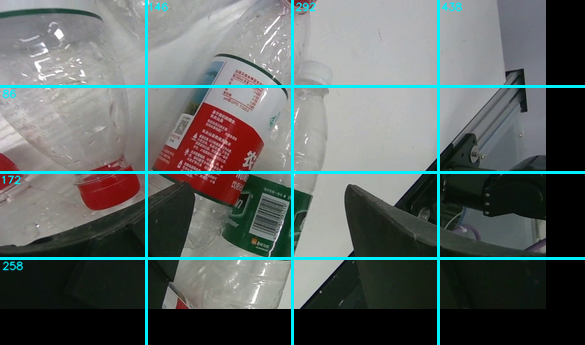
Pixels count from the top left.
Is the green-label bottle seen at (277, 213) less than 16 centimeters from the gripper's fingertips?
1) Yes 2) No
1
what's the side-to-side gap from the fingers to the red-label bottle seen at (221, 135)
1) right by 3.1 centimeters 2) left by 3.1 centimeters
2
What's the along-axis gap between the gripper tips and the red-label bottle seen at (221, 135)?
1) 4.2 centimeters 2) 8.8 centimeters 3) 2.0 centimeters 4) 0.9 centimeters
1
